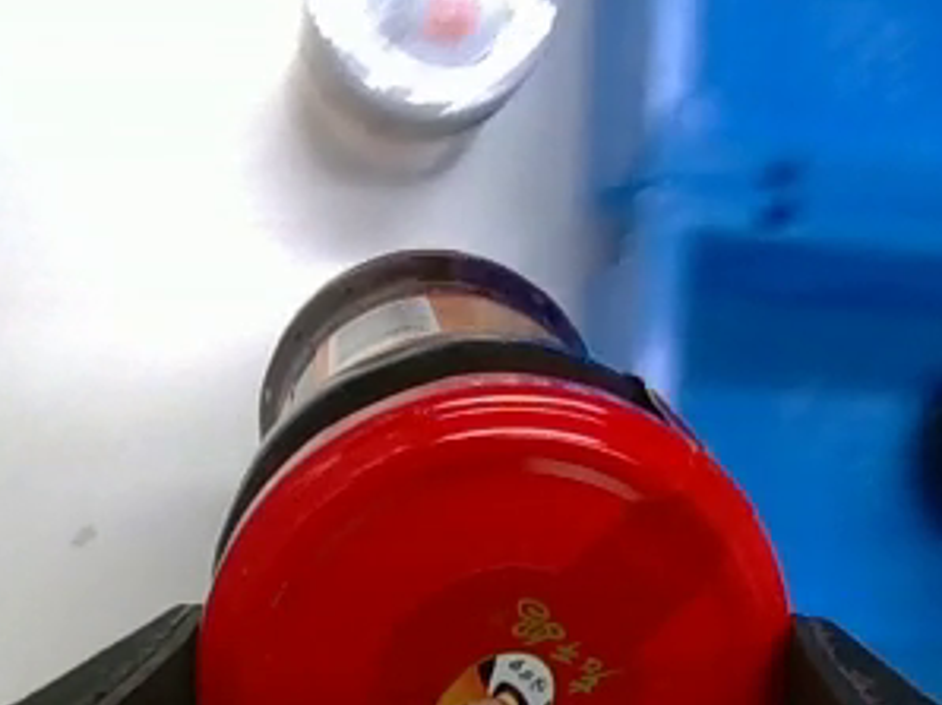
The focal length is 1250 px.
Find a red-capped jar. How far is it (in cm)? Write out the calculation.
Position in the image: (494, 614)
Edges: (224, 534), (778, 678)
Size in the image = √((778 − 224)² + (678 − 534)²) = 572 px
True size ≈ 6.2 cm
Distance from the camera = focal length × true size / size in the image = 1250 × 6.2 / 572 = 13.5 cm
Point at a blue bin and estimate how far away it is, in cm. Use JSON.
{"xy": [924, 96], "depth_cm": 44.7}
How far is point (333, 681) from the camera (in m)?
0.118
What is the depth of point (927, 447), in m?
0.456
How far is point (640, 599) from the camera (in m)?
0.131
